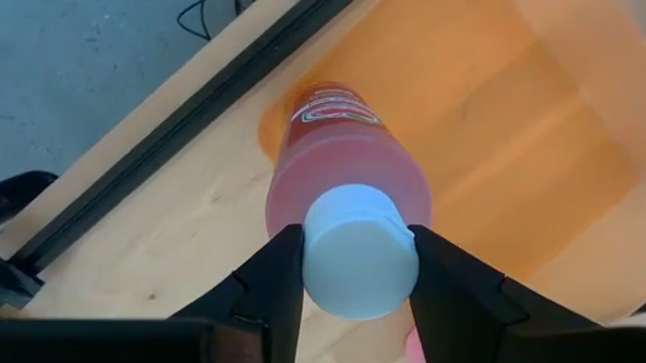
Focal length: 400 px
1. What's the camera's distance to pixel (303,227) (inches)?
4.0 in.
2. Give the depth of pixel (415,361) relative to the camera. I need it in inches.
13.1 in.
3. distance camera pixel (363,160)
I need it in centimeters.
11.7 cm.
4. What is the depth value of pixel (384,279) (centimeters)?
9.2 cm.
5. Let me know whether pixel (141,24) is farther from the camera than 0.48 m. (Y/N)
Y.
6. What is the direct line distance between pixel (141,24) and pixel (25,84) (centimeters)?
34.6 cm.
